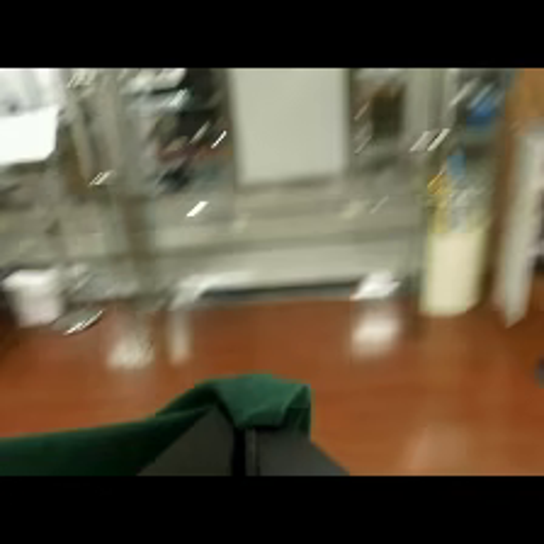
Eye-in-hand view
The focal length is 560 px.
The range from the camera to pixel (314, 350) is 1264 mm.
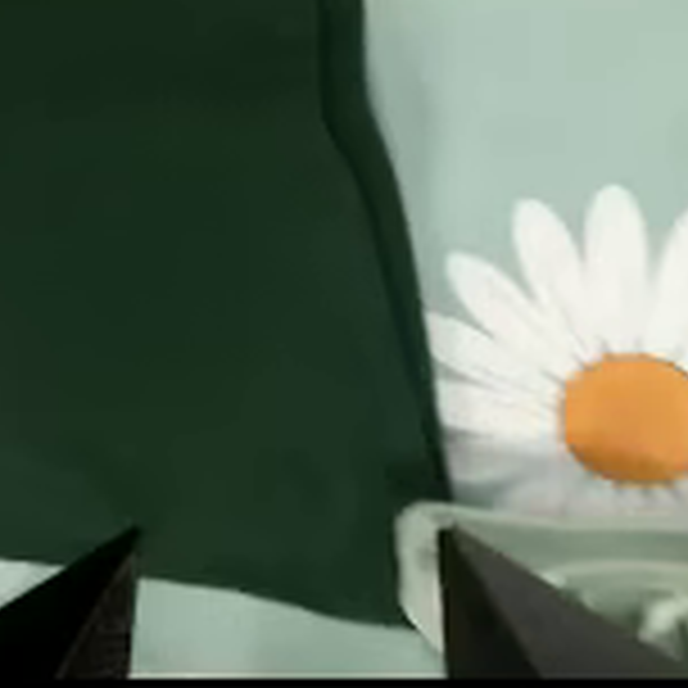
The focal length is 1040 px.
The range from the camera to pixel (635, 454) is 279 mm.
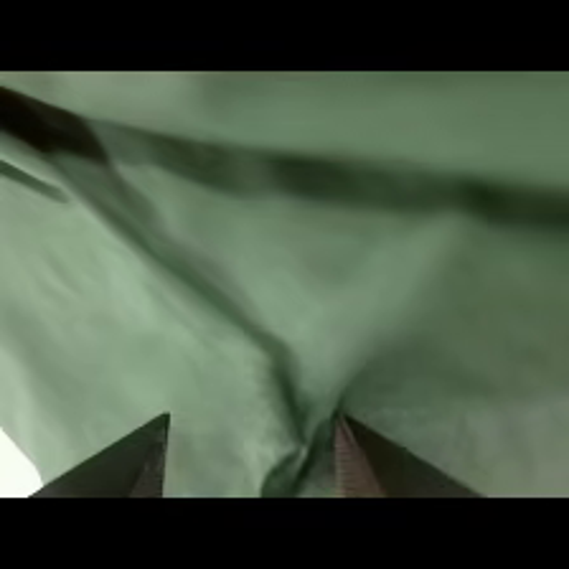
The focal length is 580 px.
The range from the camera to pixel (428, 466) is 148 mm.
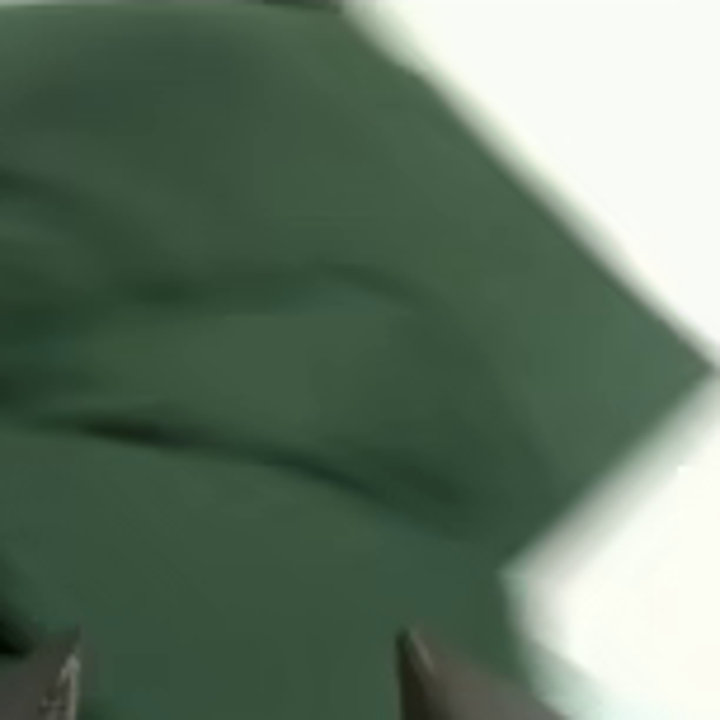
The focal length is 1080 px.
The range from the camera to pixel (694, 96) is 356 mm.
